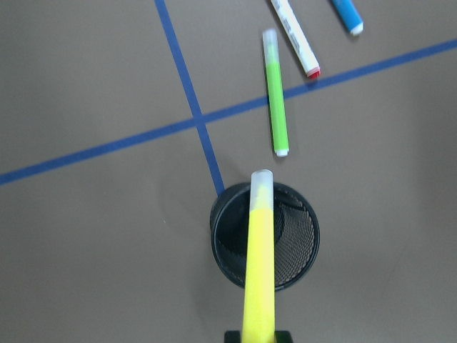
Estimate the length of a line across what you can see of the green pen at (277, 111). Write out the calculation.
Real size ~ 13.8 cm
Endpoints: (269, 29), (282, 157)
Apparent size = sqrt((282 - 269)**2 + (157 - 29)**2) = 129 px
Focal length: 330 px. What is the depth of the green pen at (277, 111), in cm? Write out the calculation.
Depth = focal length * real size / apparent size = 330 * 13.8 / 129 = 35.3 cm
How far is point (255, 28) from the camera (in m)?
0.362
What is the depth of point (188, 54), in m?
0.355
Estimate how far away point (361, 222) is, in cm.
37.6
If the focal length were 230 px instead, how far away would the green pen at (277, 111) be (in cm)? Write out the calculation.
Depth = focal length * real size / apparent size = 230 * 13.8 / 129 = 24.6 cm
